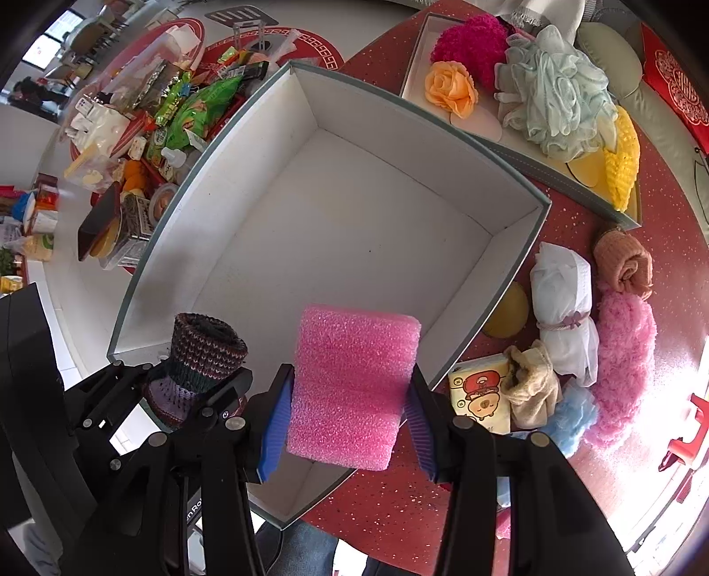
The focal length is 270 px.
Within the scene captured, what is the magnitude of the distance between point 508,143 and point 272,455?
0.303 meters

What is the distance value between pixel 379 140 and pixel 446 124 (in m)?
0.077

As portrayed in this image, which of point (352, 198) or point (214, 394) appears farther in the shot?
point (352, 198)

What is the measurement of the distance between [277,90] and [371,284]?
179 mm

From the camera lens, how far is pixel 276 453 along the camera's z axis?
0.258 ft

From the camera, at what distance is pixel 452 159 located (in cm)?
15.2

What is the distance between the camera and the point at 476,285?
0.571 feet

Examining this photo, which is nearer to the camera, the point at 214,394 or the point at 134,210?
the point at 214,394

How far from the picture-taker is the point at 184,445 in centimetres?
6.6

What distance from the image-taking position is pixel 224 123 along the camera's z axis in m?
0.393

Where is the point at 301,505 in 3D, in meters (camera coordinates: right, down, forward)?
(-0.032, 0.143, 0.151)

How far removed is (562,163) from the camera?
18.2cm

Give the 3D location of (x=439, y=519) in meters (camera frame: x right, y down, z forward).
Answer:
(0.105, 0.248, 0.224)

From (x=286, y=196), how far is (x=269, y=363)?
0.159 meters

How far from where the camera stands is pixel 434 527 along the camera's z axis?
0.225 m

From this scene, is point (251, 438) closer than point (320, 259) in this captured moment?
Yes

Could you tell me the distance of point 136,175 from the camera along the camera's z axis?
1.464 ft

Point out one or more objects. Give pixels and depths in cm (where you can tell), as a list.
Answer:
- pale green mesh puff (558, 92)
- pink foam block (352, 385): 10.6 cm
- tissue pack (480, 394): 19.6 cm
- red speckled table (678, 275)
- shallow tray (416, 66)
- magenta pompom (472, 42)
